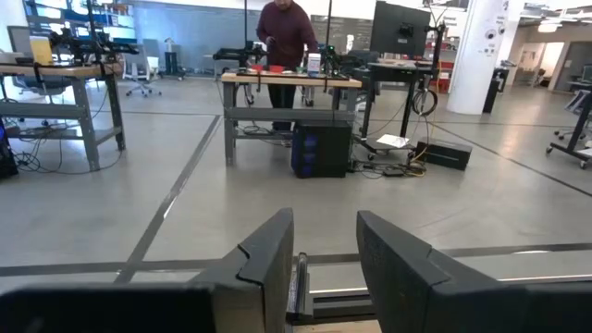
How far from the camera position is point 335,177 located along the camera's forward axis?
1981 mm

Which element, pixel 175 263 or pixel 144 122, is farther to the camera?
pixel 144 122

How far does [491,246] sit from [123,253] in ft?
5.621

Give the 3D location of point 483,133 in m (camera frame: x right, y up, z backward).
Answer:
(1.846, 0.359, -2.970)

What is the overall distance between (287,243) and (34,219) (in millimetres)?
1913

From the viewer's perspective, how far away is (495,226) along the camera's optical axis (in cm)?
159.9

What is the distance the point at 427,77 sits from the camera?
2283 millimetres

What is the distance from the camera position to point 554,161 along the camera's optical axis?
246.0 centimetres

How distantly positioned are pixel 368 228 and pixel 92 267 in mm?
1465

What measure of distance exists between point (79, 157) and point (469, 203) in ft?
8.536

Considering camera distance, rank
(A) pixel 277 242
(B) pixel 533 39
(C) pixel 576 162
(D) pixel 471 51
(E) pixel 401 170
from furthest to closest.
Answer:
(B) pixel 533 39
(D) pixel 471 51
(C) pixel 576 162
(E) pixel 401 170
(A) pixel 277 242

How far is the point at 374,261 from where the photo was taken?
87mm

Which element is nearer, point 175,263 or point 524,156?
point 175,263

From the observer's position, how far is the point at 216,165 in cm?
207.9

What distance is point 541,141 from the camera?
2.866 m

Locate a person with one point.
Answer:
[285,38]

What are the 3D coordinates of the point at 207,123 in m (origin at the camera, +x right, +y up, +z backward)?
(-0.850, 0.431, -2.797)

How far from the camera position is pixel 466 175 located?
2123 mm
